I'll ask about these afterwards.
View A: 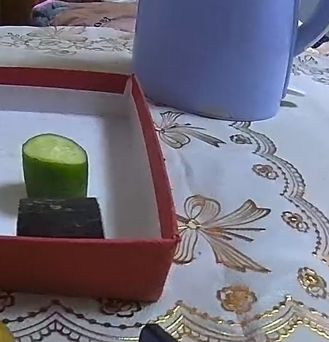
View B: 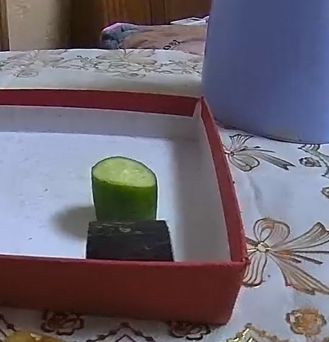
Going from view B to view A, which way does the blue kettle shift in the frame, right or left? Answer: Left.
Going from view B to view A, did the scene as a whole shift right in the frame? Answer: No.
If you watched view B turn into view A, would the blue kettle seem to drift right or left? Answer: Left.
